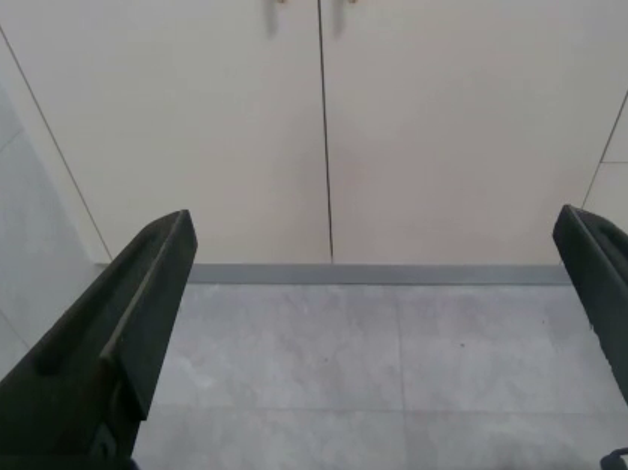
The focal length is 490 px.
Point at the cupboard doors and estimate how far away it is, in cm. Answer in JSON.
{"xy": [465, 105], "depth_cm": 67.6}
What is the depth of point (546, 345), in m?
0.907
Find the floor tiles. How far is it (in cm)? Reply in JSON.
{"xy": [373, 361], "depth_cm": 89.9}
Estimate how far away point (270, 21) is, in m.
0.601
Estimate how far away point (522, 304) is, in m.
0.978
